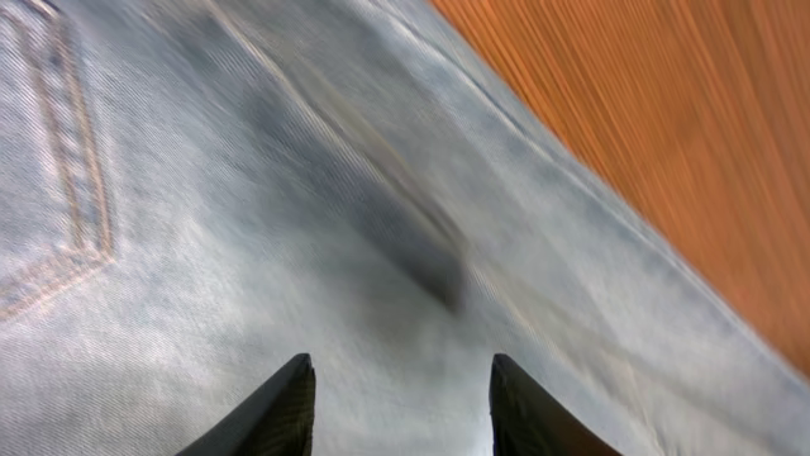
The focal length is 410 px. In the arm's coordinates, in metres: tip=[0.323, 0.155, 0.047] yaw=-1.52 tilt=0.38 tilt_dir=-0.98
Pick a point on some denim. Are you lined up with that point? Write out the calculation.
Denim: at (291, 189)
Spot straight below the gripper: (347, 277)
Gap right in the picture ≈ -0.018 m
Gap up in the picture ≈ 0.034 m
Picture right, in the arm's axes = (cos(yaw), sin(yaw)) = (cos(-1.52), sin(-1.52)) = (0.051, -0.999)
Picture up, in the arm's axes = (-sin(yaw), cos(yaw)) = (0.999, 0.051)
Move = gap right · picture right + gap up · picture up = -0.018 · (0.051, -0.999) + 0.034 · (0.999, 0.051) = (0.033, 0.020) m
Goal = tip + move = (0.323, 0.155) + (0.033, 0.020) = (0.356, 0.175) m
Length of the move = √(0.033² + 0.020²) = 0.039 m
Lined up (within 0.02 m)? 0.039 ≥ 0.02, so no
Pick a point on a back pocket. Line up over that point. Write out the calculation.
Back pocket: at (55, 222)
Spot straight below the gripper: (347, 277)
Gap right in the picture ≈ -0.086 m
Gap up in the picture ≈ 0.027 m
Picture right, in the arm's axes = (cos(yaw), sin(yaw)) = (cos(-1.52), sin(-1.52)) = (0.051, -0.999)
Picture up, in the arm's axes = (-sin(yaw), cos(yaw)) = (0.999, 0.051)
Move = gap right · picture right + gap up · picture up = -0.086 · (0.051, -0.999) + 0.027 · (0.999, 0.051) = (0.023, 0.087) m
Goal = tip + move = (0.323, 0.155) + (0.023, 0.087) = (0.346, 0.242) m
Length of the move = √(0.023² + 0.087²) = 0.090 m
Lined up before the move (within 0.02 m)? 0.090 ≥ 0.02, so no
